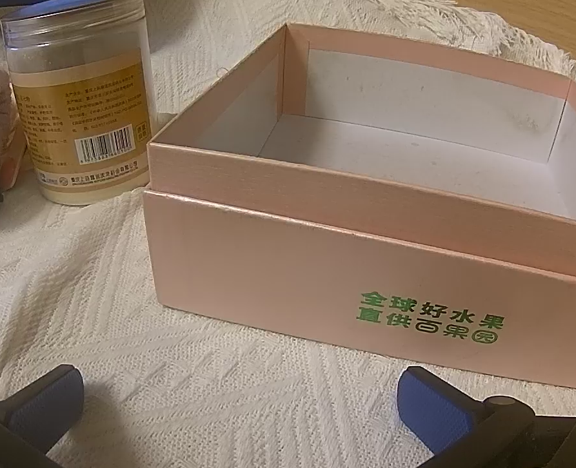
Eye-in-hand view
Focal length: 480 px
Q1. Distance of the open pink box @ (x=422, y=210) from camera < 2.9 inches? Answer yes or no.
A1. No

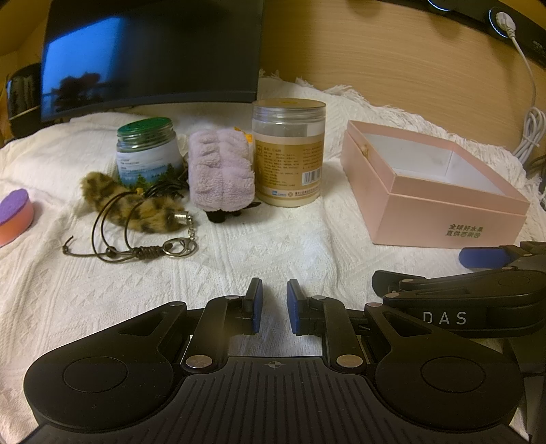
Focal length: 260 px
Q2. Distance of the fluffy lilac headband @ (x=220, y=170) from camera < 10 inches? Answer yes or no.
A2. Yes

